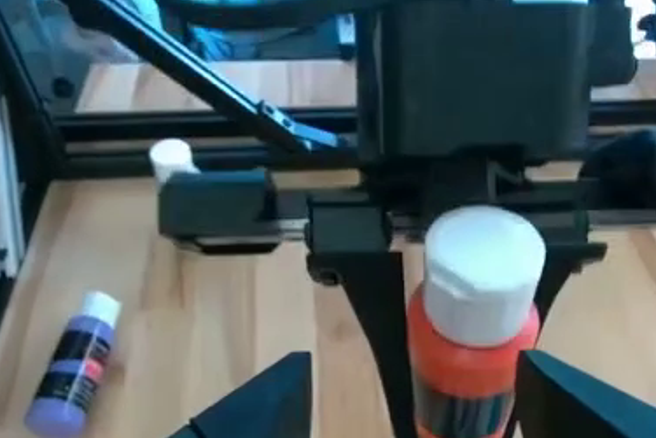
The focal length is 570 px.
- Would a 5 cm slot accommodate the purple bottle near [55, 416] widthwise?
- Yep.
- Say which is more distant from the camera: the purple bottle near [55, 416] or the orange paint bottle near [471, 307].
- The purple bottle.
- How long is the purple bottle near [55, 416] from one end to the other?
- 10.2 cm.
